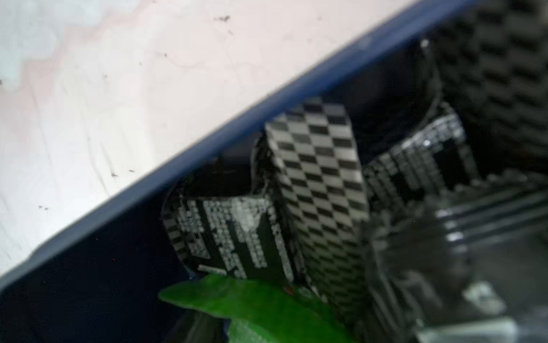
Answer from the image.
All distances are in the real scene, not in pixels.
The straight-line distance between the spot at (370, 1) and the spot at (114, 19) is 0.096 m.
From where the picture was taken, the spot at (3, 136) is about 0.131 m away.
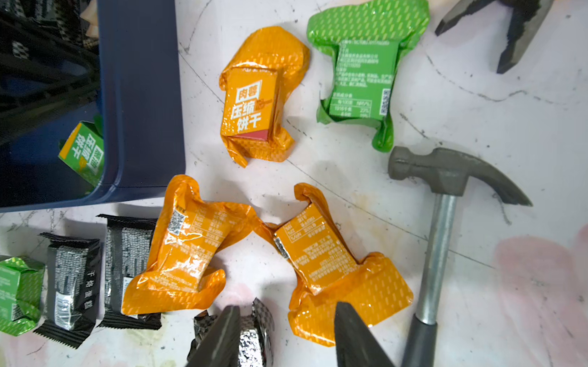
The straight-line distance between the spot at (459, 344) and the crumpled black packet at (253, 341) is 0.119 m.
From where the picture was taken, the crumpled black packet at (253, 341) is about 0.146 m away.
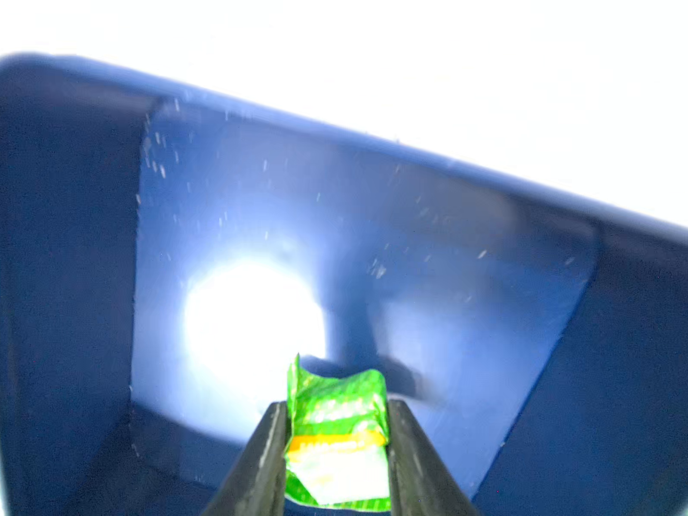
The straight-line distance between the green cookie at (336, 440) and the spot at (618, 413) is 0.090 m.
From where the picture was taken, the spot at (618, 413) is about 0.096 m away.
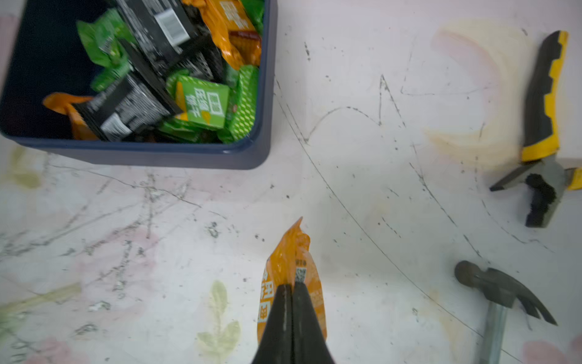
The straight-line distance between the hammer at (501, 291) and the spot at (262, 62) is 0.238 m.
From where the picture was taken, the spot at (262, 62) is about 0.143 m away.
